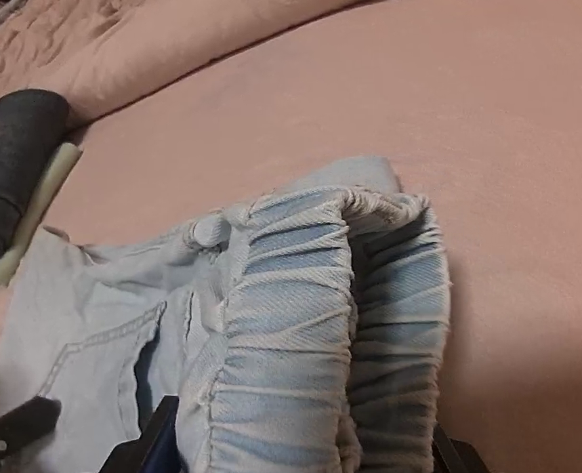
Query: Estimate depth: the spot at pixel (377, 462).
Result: 3.3 in.
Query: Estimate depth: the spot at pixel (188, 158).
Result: 10.9 in.
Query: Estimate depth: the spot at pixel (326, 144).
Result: 8.5 in.
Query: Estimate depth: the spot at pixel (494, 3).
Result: 8.8 in.
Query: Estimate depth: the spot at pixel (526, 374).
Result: 4.0 in.
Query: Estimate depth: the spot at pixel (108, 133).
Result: 15.3 in.
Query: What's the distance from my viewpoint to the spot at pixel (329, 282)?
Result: 3.3 in.
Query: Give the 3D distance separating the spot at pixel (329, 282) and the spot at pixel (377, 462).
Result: 1.7 in.
